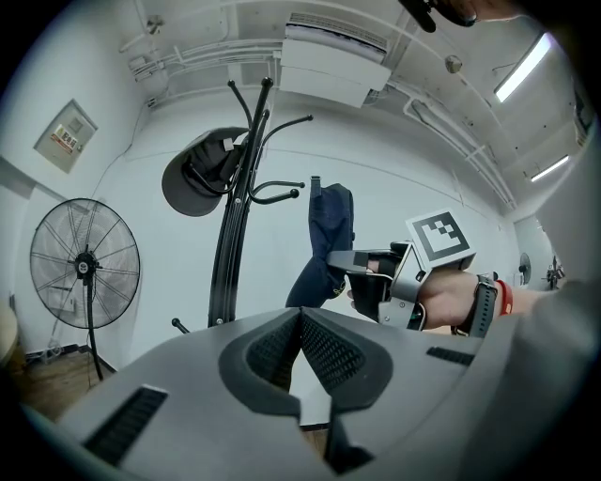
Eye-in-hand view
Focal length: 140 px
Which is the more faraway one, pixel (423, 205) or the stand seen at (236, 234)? pixel (423, 205)
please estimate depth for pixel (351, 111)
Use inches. 60.5
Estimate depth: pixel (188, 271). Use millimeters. 787
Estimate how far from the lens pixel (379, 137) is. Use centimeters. 145.3
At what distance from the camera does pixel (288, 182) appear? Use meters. 0.478
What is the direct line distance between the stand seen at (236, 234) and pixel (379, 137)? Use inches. 82.3
